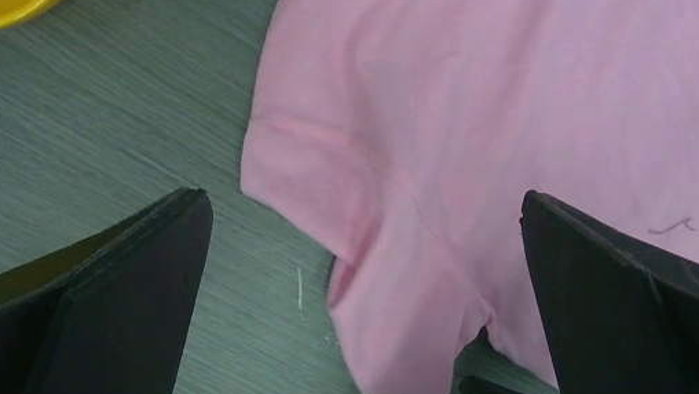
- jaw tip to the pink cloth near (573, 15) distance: 9.1 inches
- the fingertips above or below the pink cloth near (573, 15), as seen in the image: below
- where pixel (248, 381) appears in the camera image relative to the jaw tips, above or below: below
